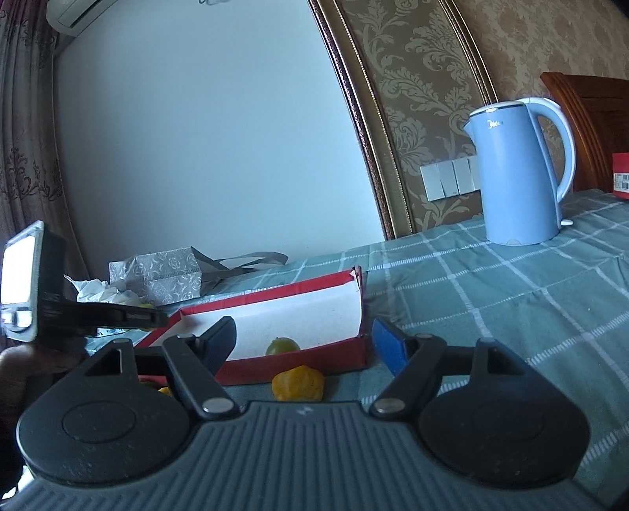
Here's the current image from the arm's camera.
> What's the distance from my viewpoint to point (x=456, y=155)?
about 63.3 centimetres
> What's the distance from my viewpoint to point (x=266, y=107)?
about 76.8 centimetres
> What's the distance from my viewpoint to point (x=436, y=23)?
about 54.7 centimetres
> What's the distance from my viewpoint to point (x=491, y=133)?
about 36.6 centimetres
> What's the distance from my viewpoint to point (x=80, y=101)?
about 89.9 centimetres
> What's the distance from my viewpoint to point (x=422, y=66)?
about 59.3 centimetres
